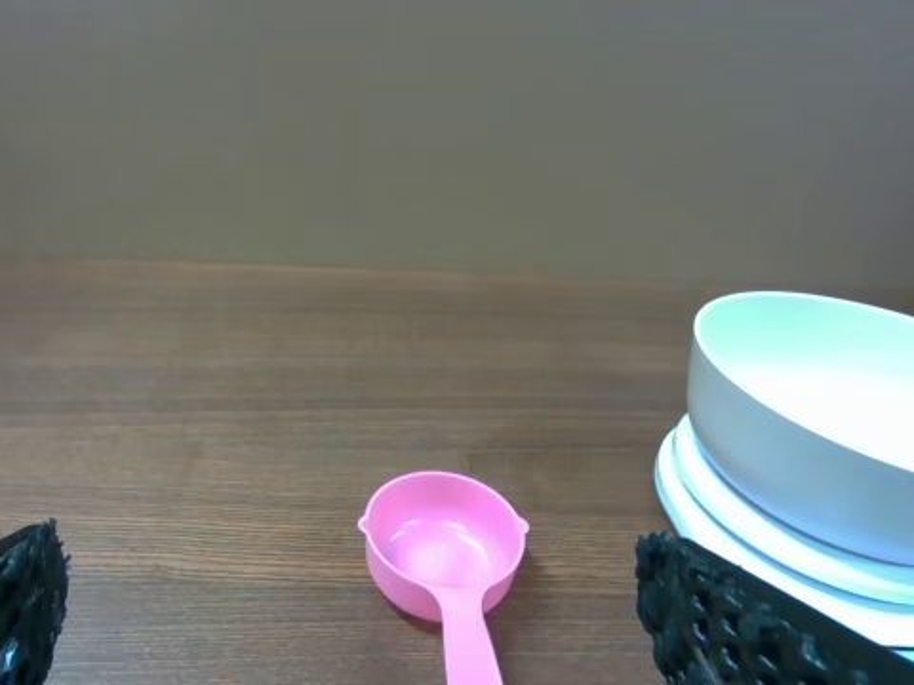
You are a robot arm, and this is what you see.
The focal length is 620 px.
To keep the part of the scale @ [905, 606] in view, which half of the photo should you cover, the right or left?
left

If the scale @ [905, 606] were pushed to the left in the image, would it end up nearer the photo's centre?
yes

